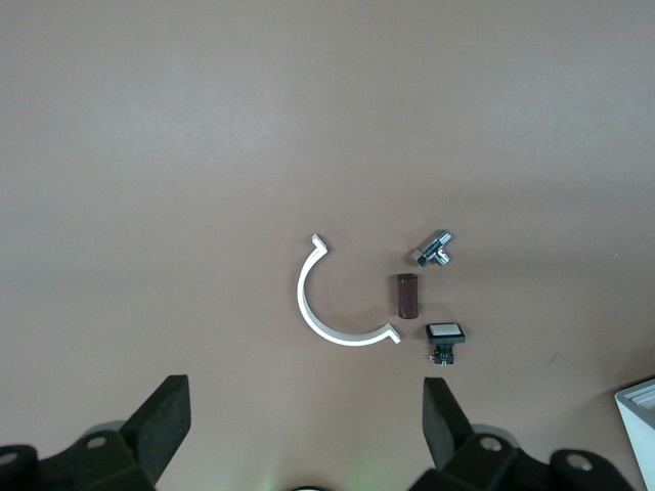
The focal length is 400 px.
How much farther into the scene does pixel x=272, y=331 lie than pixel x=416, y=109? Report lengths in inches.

3.3 in.

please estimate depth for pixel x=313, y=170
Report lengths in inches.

21.7 in.

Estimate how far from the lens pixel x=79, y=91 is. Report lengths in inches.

21.1 in.

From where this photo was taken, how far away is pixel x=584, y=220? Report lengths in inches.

21.8 in.

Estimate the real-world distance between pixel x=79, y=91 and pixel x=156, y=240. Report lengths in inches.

8.9 in.

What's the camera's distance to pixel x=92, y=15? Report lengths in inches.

20.2 in.

